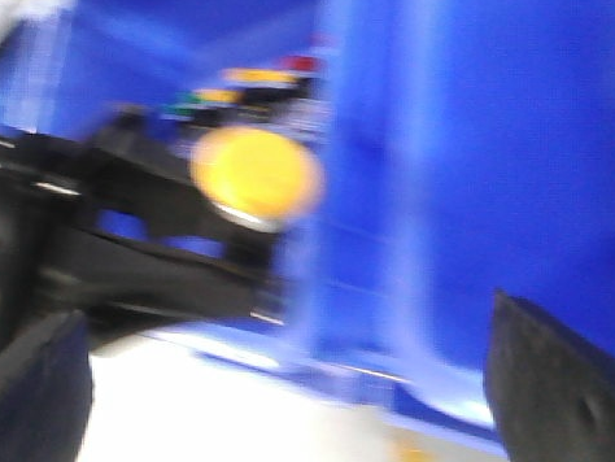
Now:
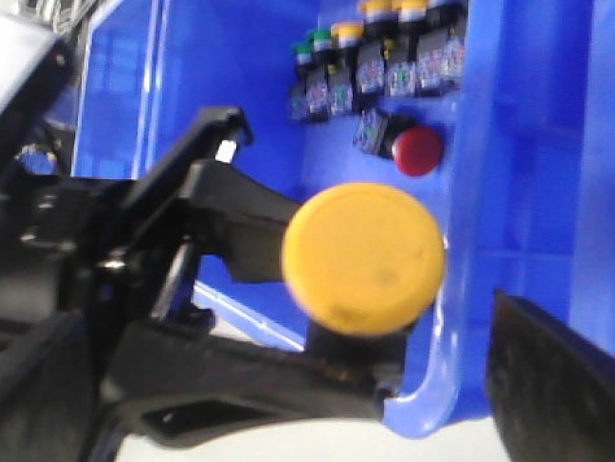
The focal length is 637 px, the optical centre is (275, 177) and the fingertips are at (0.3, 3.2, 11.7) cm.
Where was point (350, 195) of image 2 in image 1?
[261, 137]
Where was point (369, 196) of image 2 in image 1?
[272, 139]
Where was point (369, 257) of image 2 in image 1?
[271, 173]
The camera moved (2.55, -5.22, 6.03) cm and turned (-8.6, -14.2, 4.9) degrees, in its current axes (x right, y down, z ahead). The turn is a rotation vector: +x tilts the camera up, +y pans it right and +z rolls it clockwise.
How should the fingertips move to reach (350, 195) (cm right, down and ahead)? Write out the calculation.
Same point in image 1: (261, 137)
Lens distortion: small
Without the rotation = (261, 137) rotated by (8.6, 14.2, -4.9) degrees = (415, 31)
Parallax in y = 31 − 195 = -164 px
Pixels from centre = 31 − 177 = -146 px
Depth = (focal length × move down − pixels from centre × move ahead) ÷ parallax = (637 × (-5.22) − (-146) × 6.03) ÷ (-164) = (-3325.14 − (-880.38)) ÷ (-164) = -2444.76 ÷ (-164) = 14.9 cm
Right of the camera = (x − centre x) × depth ÷ focal length = (350 − 275) × 14.9 ÷ 637 = 1.8 cm
Down from the camera = (y − centre y) × depth ÷ focal length = (195 − 177) × 14.9 ÷ 637 = 0.4 cm
From the fingertips = (right, down, depth) − fingertips = (1.8, 0.4, 14.9) − (0.3, 3.2, 11.7) = (1.5, -2.8, 3.2) cm
Between the fingers? no
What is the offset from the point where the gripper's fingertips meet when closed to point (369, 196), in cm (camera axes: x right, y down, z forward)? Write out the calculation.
Same point in image 1: (272, 139)
Lens distortion: small
Without the rotation = (272, 139) rotated by (8.6, 14.2, -4.9) degrees = (427, 32)
Parallax in y = 32 − 196 = -164 px
Pixels from centre = 32 − 177 = -145 px
Depth = (focal length × move down − pixels from centre × move ahead) ÷ parallax = (637 × (-5.22) − (-145) × 6.03) ÷ (-164) = (-3325.14 − (-874.35)) ÷ (-164) = -2450.79 ÷ (-164) = 14.9 cm
Right of the camera = (x − centre x) × depth ÷ focal length = (369 − 275) × 14.9 ÷ 637 = 2.2 cm
Down from the camera = (y − centre y) × depth ÷ focal length = (196 − 177) × 14.9 ÷ 637 = 0.4 cm
From the fingertips = (right, down, depth) − fingertips = (2.2, 0.4, 14.9) − (0.3, 3.2, 11.7) = (1.9, -2.8, 3.2) cm
Between the fingers? no
